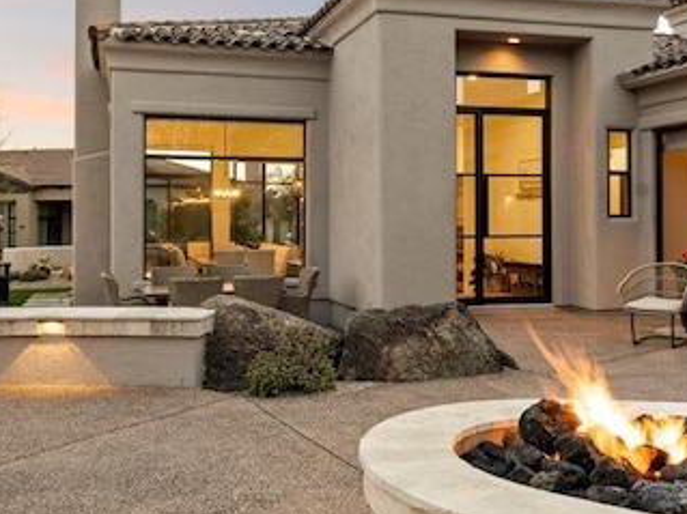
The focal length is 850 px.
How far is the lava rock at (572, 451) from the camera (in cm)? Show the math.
Edge pixels: (555, 442), (595, 462)
Actual span ≈ 20.2 cm
Span in pixels = sqrt((595 - 555)^2 + (462 - 442)^2) = 45 px
Distance from the camera = focal length * actual span / span in pixels = 850 * 20.2 / 45 = 381.6 cm
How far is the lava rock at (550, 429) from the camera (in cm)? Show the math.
Edge pixels: (523, 442), (565, 405)
Actual span ≈ 27.7 cm
Span in pixels = sqrt((565 - 523)^2 + (442 - 405)^2) = 56 px
Distance from the camera = focal length * actual span / span in pixels = 850 * 27.7 / 56 = 420.4 cm
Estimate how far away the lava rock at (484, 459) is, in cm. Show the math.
Edge pixels: (467, 448), (512, 470)
Actual span ≈ 23.1 cm
Span in pixels = sqrt((512 - 467)^2 + (470 - 448)^2) = 50 px
Distance from the camera = focal length * actual span / span in pixels = 850 * 23.1 / 50 = 392.7 cm
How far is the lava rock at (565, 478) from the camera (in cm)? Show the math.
Edge pixels: (534, 476), (589, 485)
Actual span ≈ 23.4 cm
Span in pixels = sqrt((589 - 534)^2 + (485 - 476)^2) = 56 px
Distance from the camera = focal length * actual span / span in pixels = 850 * 23.4 / 56 = 355.2 cm
